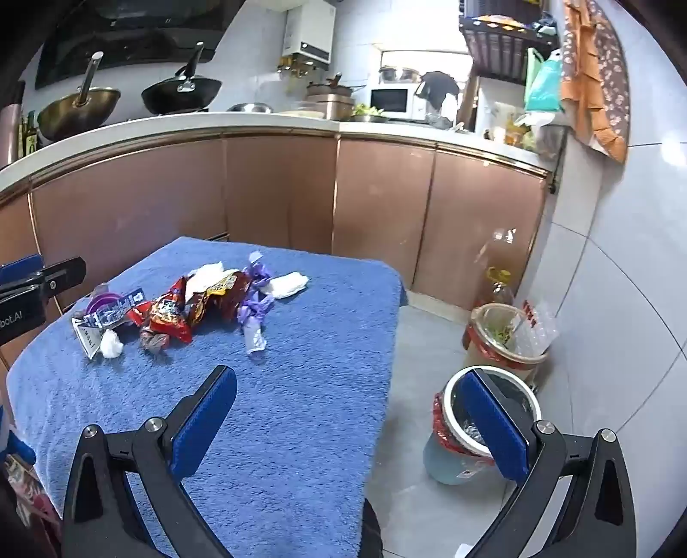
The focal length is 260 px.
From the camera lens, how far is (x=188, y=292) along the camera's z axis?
0.372 meters

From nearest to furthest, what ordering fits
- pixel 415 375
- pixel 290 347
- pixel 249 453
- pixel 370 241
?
pixel 249 453, pixel 290 347, pixel 415 375, pixel 370 241

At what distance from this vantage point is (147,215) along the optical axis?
504mm

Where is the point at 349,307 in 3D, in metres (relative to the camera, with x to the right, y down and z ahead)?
(0.001, 0.022, 0.393)

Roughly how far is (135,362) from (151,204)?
0.458 meters

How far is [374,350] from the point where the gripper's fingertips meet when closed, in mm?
195

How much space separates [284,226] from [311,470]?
0.923 meters

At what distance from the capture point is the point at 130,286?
0.395 meters

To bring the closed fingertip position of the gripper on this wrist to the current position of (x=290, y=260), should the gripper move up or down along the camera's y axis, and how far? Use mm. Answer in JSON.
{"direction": "up", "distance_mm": 99}

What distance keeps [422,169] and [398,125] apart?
0.207m

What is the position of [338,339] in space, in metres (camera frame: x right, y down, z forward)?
(-0.014, 0.059, 0.333)

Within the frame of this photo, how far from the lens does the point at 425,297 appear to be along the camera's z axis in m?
1.167

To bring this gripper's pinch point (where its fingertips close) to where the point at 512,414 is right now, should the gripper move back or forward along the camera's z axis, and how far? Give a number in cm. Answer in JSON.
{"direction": "back", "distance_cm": 5.9}

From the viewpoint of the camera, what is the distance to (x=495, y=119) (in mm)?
1046

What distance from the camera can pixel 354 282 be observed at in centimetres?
45.5

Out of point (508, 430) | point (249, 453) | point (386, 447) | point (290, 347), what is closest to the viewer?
point (508, 430)

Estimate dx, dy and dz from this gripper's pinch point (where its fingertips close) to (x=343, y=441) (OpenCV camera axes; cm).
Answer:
(-0.6, 9.7, 8.2)

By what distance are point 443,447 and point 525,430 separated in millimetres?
547

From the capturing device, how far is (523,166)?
0.712m

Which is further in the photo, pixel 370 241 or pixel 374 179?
pixel 370 241

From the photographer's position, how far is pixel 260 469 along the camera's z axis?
178mm

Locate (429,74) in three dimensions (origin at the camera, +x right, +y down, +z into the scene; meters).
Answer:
(0.388, -1.054, 0.911)

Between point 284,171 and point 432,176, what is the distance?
0.559 meters

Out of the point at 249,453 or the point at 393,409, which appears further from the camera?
the point at 393,409

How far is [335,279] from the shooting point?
0.461m

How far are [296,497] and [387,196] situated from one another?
107.8 cm
